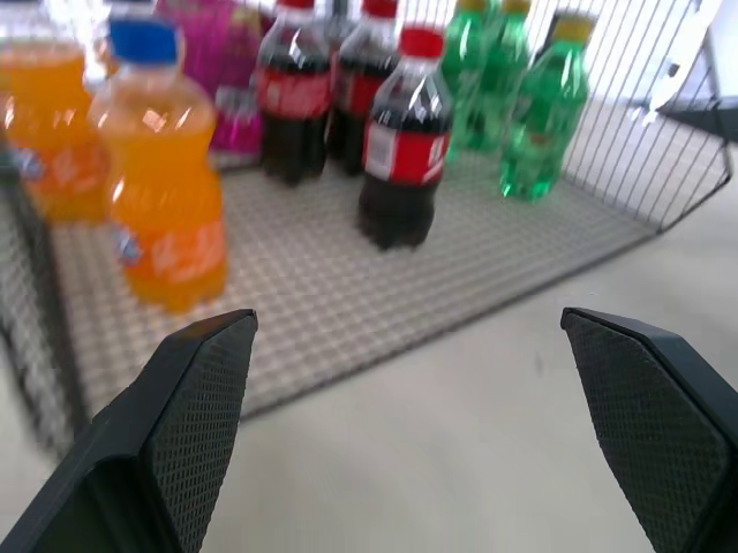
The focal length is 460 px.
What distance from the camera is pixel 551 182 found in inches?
16.99

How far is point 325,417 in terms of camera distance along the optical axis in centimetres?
23.2

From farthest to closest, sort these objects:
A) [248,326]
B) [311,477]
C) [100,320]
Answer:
[100,320]
[311,477]
[248,326]

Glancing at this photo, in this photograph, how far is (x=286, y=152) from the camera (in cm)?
37.5

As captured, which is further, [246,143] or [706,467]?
[246,143]

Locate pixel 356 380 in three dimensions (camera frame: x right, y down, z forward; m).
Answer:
(-0.006, 0.056, 0.252)

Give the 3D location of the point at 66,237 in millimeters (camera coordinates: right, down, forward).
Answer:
(-211, -29, 313)

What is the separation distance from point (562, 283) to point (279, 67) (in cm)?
26.7

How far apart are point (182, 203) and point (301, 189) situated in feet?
0.590

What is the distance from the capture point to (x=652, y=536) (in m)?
0.071

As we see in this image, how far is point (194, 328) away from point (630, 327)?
8.0cm

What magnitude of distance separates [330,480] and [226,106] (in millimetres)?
359

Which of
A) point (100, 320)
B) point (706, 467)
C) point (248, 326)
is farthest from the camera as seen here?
point (100, 320)

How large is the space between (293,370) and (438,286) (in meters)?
0.126

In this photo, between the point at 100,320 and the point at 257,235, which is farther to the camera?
the point at 257,235

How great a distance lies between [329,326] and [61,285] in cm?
17.0

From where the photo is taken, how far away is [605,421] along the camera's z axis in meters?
0.086

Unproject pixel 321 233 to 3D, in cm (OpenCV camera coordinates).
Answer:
(-3.7, -3.7, 35.7)

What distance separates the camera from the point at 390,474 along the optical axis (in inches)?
8.35

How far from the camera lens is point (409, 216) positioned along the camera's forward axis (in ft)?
1.072

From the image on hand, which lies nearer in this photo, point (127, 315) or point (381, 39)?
point (127, 315)

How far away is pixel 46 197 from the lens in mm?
303

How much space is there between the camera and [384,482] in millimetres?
209
